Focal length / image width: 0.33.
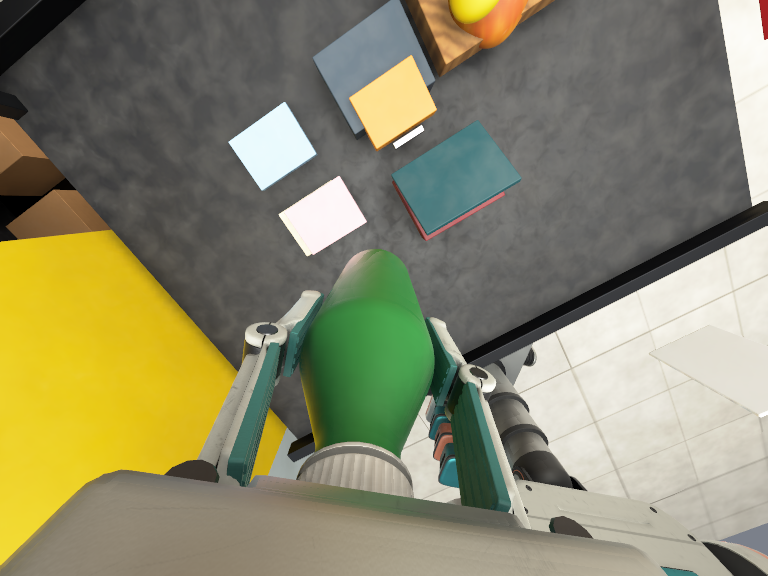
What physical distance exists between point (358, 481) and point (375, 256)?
0.187 m

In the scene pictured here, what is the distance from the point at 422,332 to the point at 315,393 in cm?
5.6

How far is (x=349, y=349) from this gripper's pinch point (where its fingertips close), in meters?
0.061

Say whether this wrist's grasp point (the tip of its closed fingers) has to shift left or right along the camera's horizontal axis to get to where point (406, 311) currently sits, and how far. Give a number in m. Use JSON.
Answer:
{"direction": "right", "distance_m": 0.019}

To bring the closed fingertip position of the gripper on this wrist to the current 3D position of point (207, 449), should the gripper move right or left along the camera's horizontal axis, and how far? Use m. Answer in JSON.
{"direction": "left", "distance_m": 0.038}

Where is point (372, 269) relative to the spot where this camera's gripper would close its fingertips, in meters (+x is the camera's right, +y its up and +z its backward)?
(0.000, 0.041, -0.022)

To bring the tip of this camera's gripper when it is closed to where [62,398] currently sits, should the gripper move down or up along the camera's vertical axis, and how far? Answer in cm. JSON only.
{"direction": "down", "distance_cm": 12.2}

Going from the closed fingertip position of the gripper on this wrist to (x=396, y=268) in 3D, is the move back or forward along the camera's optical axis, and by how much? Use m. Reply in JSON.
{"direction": "forward", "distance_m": 0.048}

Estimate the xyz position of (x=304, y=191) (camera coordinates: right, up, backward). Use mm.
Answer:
(-160, 194, -556)

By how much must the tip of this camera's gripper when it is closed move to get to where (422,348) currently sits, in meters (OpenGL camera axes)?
(0.025, 0.000, 0.044)

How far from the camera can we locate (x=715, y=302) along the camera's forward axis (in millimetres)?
1642

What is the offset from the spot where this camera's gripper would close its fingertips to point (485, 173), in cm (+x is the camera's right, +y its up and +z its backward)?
(17.2, 21.3, -27.7)

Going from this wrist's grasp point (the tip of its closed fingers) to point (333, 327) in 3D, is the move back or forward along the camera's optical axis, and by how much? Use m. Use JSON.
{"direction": "back", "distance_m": 0.048}

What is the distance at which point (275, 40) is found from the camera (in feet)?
1.577

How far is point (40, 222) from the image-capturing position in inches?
28.43

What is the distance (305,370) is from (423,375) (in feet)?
0.169

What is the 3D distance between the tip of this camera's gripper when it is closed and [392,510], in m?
0.124

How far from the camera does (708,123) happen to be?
1.760 ft

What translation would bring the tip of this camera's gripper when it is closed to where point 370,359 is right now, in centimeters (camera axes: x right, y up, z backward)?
(0.2, 0.0, 6.4)

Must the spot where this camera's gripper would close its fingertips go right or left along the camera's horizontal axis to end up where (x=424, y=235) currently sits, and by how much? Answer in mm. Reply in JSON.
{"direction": "right", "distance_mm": 86}
